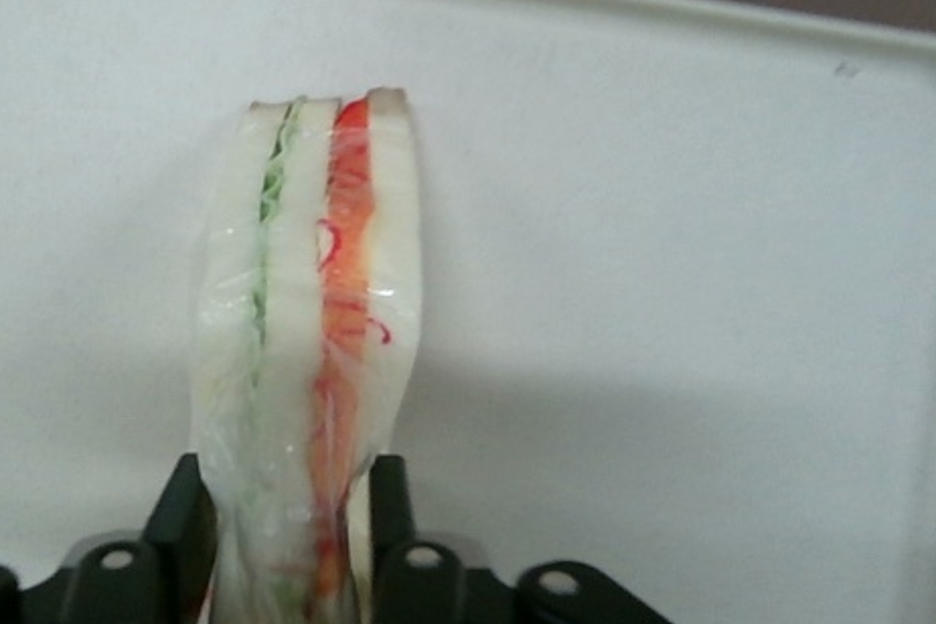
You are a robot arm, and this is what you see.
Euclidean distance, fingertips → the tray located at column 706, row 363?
13.9 cm
